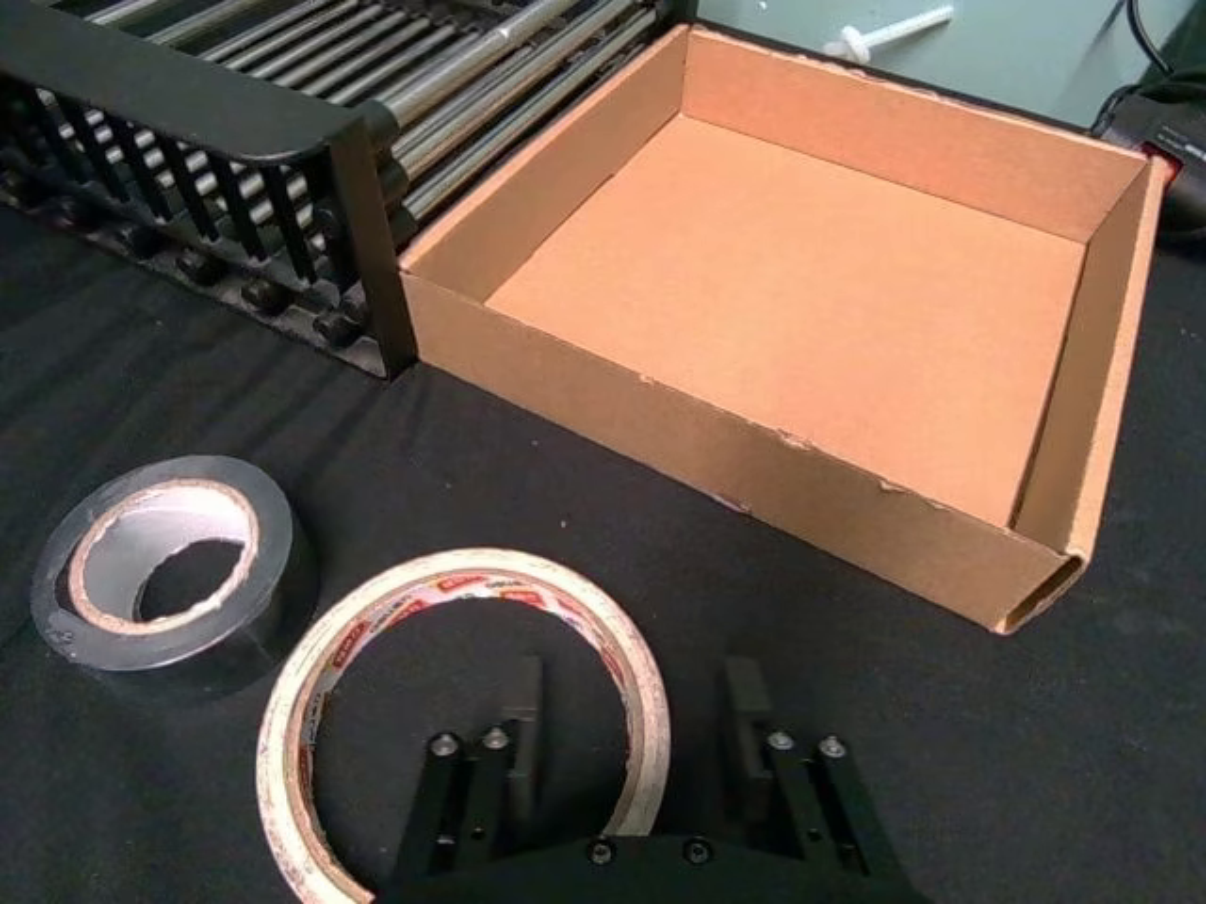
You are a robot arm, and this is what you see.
Would the brown box at (754, 481) go between two walls 100 mm apart? Write 1 for yes and 0 for no.
Answer: 0
For this image, determine the depth of the white tape at (379, 650). Report lengths in mm.
Answer: I'd say 191 mm.
